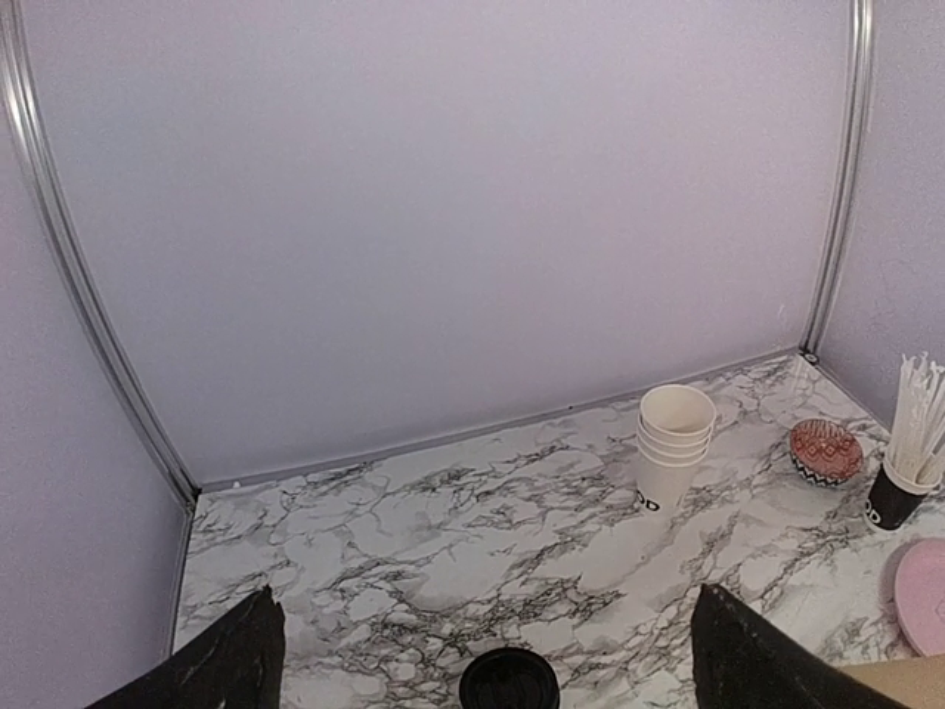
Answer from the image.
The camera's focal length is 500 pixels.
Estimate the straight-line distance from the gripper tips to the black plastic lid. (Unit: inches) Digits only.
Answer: 15.8
